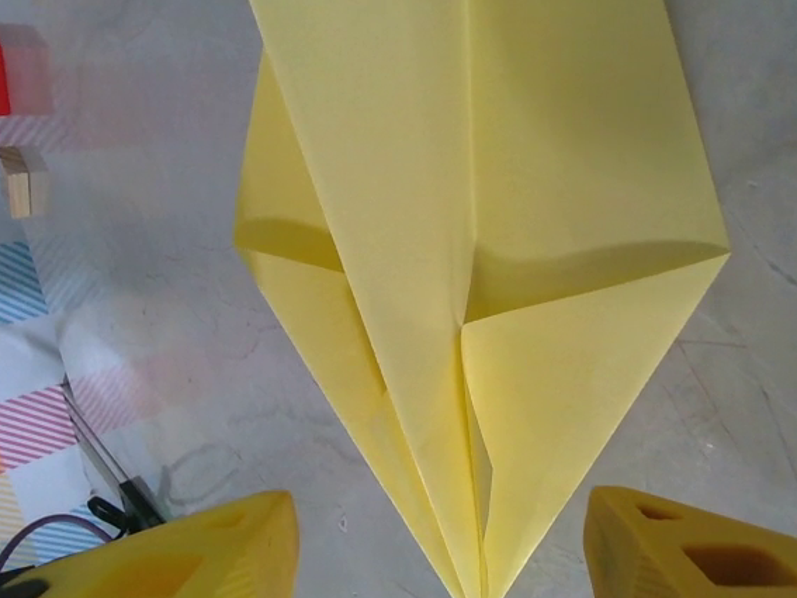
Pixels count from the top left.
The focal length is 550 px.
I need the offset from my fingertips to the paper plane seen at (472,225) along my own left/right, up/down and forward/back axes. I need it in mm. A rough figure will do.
right: 7, then up: 39, then forward: 38
